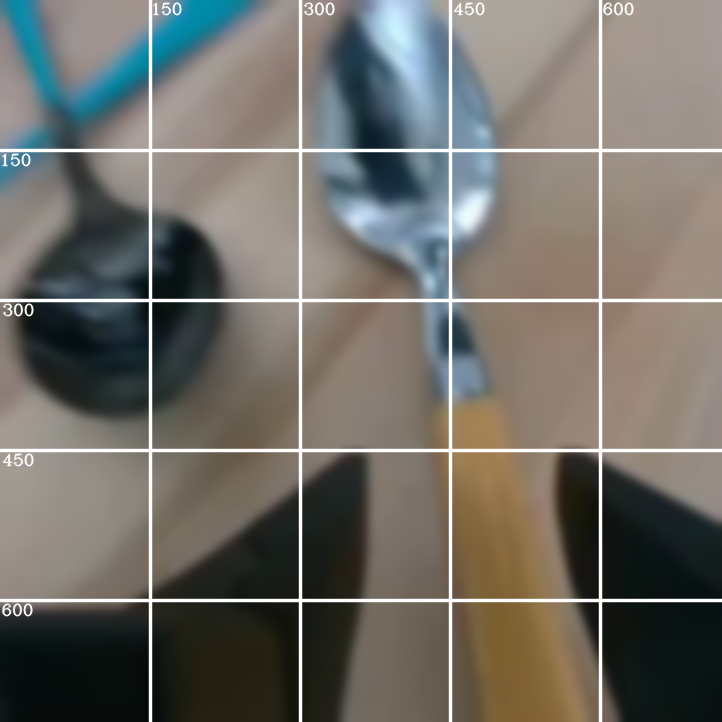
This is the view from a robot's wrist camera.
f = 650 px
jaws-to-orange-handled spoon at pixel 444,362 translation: 0 cm left; 1 cm up; 3 cm forward
